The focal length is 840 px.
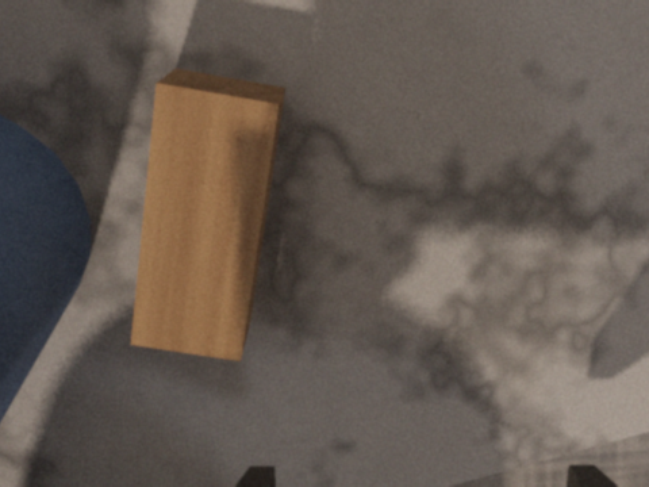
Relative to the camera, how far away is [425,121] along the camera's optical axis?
150 millimetres

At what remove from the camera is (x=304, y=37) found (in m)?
0.14

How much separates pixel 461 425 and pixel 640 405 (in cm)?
3.6

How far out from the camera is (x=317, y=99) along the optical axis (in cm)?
14.9

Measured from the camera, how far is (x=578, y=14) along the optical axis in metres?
0.14

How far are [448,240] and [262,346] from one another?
0.04 m

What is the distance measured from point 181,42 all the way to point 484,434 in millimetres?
97

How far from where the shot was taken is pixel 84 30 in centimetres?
14.6

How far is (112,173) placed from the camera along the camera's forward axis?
0.15 meters

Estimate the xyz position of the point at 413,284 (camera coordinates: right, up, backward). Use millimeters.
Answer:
(17, -8, -160)

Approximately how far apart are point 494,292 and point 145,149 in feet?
0.23

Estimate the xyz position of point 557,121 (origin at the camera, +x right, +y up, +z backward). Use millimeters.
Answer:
(42, 22, -149)

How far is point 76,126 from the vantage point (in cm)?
15.2

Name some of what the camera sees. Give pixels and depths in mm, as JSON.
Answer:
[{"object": "block", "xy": [204, 213], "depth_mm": 140}]

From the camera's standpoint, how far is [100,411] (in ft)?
0.56
